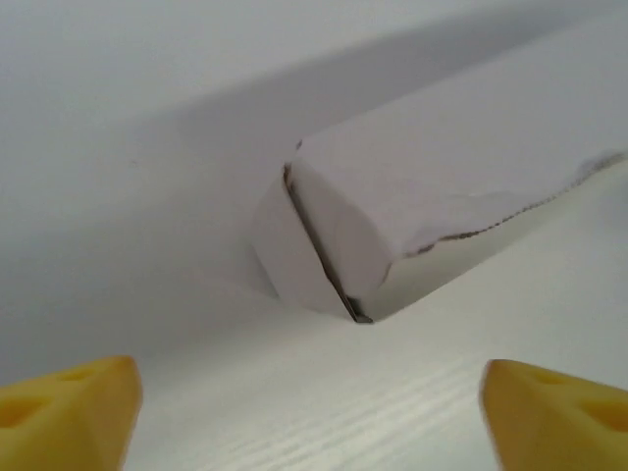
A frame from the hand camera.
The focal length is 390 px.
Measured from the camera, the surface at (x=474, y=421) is 19.5 cm away.
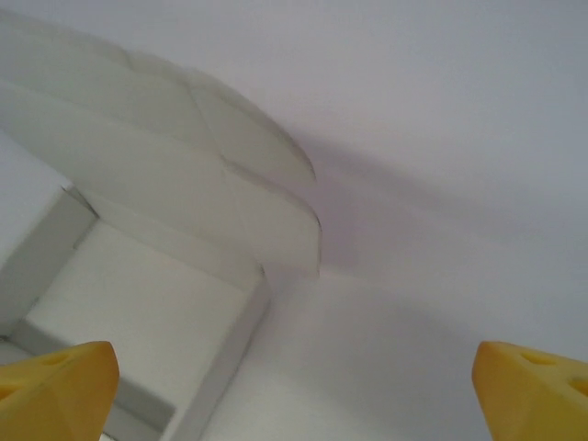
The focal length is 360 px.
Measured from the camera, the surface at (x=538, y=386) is 7.1 cm away.
